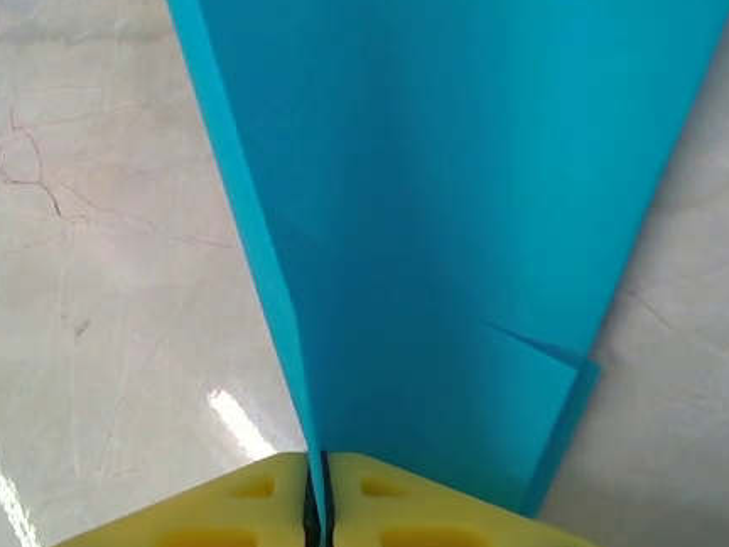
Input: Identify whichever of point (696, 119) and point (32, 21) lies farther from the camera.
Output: point (32, 21)
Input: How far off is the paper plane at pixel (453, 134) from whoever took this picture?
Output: 9.8 cm
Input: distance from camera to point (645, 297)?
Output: 8.7 cm
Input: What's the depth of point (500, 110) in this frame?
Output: 9.5 cm
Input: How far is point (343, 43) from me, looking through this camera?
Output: 10.6 cm
